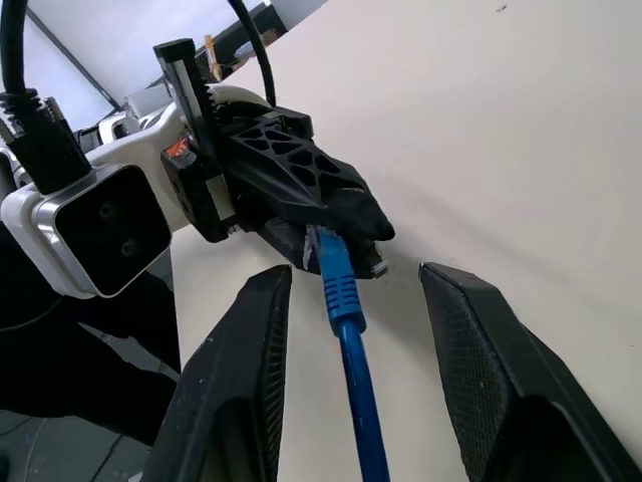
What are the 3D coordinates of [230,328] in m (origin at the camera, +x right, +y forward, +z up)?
(-0.015, 0.071, -0.016)

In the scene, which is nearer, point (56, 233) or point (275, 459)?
point (275, 459)

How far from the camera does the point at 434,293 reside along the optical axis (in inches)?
3.59

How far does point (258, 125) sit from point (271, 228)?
5.0 centimetres

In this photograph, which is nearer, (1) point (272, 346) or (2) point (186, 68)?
(1) point (272, 346)

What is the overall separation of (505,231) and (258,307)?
0.16 m

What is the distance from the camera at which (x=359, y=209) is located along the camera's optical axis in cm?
11.8

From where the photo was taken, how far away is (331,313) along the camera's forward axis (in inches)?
3.85

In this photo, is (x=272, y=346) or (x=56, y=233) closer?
(x=272, y=346)

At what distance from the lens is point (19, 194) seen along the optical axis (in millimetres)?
142

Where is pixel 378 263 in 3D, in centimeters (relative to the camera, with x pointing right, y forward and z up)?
(1.9, 12.3, -0.7)

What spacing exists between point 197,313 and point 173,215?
4.41 inches

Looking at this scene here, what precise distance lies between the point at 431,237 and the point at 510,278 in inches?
1.96

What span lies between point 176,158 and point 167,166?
0.034 ft

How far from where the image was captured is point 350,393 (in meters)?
0.07

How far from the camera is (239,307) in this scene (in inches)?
3.00

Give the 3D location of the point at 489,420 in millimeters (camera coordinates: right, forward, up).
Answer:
(27, 62, -28)

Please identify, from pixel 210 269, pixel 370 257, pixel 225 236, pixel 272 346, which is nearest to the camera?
pixel 272 346

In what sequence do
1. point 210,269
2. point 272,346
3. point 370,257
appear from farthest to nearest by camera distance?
point 210,269
point 370,257
point 272,346

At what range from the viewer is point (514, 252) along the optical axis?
186 millimetres

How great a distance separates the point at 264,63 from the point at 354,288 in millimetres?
151

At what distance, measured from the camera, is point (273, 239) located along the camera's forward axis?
0.505 ft

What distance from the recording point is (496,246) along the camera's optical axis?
19.3 centimetres
